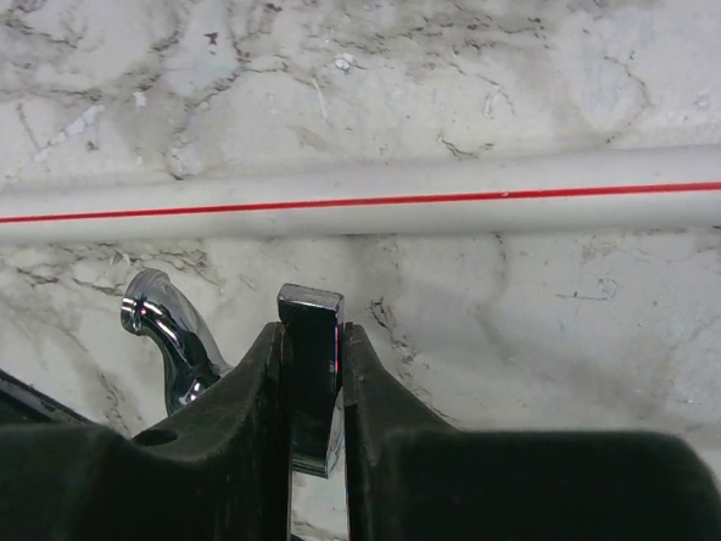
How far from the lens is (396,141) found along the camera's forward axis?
20.6cm

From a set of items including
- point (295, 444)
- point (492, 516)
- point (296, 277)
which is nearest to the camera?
point (492, 516)

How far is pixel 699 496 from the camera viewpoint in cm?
3.3

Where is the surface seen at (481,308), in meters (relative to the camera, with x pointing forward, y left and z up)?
(0.207, -0.047, -0.015)

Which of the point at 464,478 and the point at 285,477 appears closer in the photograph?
the point at 464,478

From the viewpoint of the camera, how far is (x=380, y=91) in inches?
8.04

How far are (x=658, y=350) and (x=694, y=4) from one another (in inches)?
4.51

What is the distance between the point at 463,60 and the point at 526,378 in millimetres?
122

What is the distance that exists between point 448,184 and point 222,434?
0.424ft

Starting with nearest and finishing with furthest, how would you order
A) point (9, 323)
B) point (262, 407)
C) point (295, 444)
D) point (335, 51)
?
point (262, 407) < point (295, 444) < point (335, 51) < point (9, 323)

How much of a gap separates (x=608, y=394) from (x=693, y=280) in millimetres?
50

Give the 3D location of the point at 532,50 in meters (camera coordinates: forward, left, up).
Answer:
(0.186, -0.060, 0.077)

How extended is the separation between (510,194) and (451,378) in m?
0.082

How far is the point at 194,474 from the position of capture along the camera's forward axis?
0.150ft

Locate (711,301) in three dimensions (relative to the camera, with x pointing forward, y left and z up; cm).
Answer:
(18.3, -11.9, -1.0)

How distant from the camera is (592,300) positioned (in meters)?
0.194

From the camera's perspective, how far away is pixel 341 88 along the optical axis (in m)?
0.209

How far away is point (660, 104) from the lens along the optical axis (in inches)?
6.95

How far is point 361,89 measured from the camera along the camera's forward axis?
20.7 centimetres

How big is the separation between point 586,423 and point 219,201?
0.164m

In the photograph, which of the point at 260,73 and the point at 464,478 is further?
the point at 260,73

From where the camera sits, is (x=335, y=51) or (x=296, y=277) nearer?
(x=335, y=51)

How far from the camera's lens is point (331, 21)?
0.205 m
